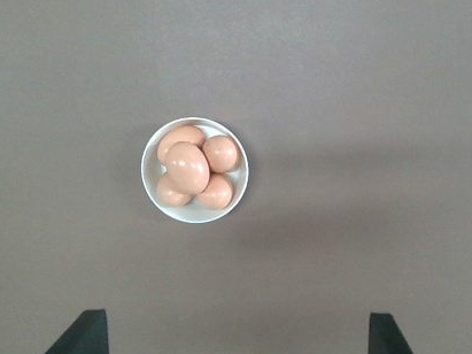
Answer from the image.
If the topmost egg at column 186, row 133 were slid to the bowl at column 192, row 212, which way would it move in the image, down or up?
Down
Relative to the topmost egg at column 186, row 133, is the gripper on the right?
Yes
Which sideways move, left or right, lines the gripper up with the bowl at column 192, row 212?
Left
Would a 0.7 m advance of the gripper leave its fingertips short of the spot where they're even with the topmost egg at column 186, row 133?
No
